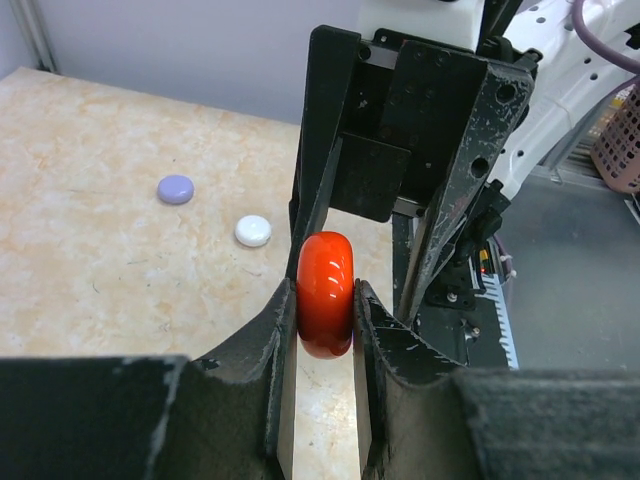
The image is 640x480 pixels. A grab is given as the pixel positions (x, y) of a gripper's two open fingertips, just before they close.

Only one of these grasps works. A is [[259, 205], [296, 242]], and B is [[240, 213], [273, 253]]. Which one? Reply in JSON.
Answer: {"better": "B", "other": "misses"}

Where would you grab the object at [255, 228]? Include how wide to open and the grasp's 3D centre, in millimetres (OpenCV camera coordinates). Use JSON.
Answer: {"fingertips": [[227, 232], [277, 234]], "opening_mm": 68, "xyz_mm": [-100, -10, 543]}

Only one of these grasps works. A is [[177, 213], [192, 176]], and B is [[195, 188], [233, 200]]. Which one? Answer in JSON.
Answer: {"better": "A", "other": "finger_hits_object"}

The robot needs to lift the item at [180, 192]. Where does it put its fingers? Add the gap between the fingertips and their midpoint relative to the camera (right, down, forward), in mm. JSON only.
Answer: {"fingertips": [[150, 195], [201, 190]], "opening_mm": 71, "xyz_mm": [-216, -69, 568]}

